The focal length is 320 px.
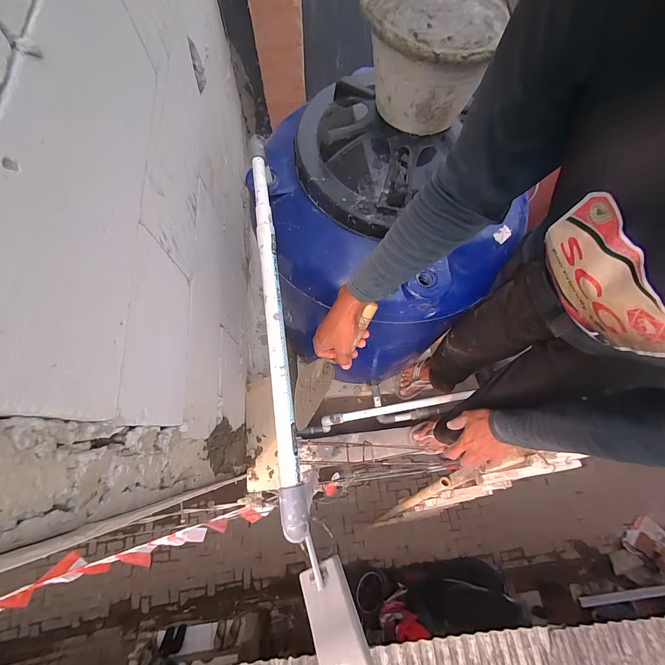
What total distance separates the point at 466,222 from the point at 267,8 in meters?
1.17

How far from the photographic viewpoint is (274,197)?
25.79 inches

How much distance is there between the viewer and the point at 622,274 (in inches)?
9.37

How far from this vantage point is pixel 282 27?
107.7 centimetres

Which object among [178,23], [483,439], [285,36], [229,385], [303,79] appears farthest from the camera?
[303,79]

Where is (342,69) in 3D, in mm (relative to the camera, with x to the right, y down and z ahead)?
(41, -1112, 1338)

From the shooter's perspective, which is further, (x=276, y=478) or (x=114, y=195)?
(x=276, y=478)

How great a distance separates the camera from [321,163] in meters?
0.61

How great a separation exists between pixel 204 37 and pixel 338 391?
4.070ft

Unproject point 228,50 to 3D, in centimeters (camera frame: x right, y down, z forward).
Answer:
(-38.7, -105.2, 118.0)

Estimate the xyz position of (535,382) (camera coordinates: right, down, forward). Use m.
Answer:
(0.367, 0.090, 0.573)

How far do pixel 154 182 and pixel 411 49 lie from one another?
1.412ft

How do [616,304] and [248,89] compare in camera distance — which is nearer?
[616,304]

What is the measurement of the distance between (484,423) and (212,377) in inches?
24.85

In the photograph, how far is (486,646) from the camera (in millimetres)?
1547

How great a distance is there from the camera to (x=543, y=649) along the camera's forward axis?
1531mm

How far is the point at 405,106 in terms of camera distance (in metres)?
0.53

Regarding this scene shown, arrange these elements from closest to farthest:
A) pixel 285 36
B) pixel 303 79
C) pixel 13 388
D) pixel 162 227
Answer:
pixel 13 388
pixel 162 227
pixel 285 36
pixel 303 79

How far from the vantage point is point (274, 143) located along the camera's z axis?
0.72 meters

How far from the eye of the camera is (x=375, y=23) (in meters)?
0.43

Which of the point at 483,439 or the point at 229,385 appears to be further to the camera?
the point at 229,385

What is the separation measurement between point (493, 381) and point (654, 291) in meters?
0.48

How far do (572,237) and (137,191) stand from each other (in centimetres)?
66.8
